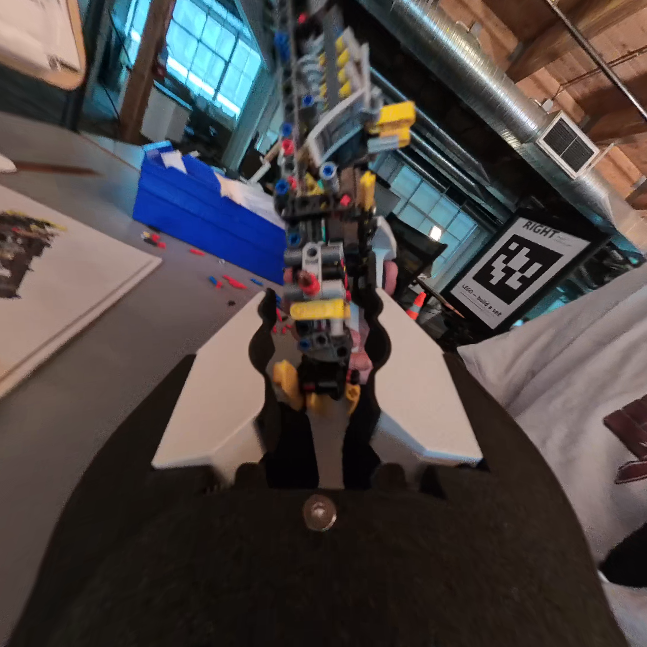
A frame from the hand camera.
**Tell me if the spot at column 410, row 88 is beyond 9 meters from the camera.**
nope

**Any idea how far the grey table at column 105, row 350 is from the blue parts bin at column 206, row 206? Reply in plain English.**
The direct distance between the grey table at column 105, row 350 and the blue parts bin at column 206, row 206 works out to 0.29 meters.

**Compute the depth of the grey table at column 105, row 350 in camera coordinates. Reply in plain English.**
In camera coordinates, the grey table at column 105, row 350 has a depth of 0.21 meters.

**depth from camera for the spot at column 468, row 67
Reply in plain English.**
The camera's distance to the spot at column 468, row 67 comes out to 2.79 meters.

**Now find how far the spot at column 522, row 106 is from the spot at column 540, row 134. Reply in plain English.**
Going straight from the spot at column 540, row 134 to the spot at column 522, row 106 covers 0.36 meters.

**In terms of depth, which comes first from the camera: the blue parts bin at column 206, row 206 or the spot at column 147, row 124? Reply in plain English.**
In the depth comparison of the blue parts bin at column 206, row 206 and the spot at column 147, row 124, the closer one is the blue parts bin at column 206, row 206.

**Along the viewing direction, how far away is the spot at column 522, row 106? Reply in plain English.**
Along the camera's viewing axis, the spot at column 522, row 106 is 2.91 meters out.

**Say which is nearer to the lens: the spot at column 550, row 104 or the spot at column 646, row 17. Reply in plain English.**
Between the spot at column 550, row 104 and the spot at column 646, row 17, the one that comes first in depth is the spot at column 646, row 17.

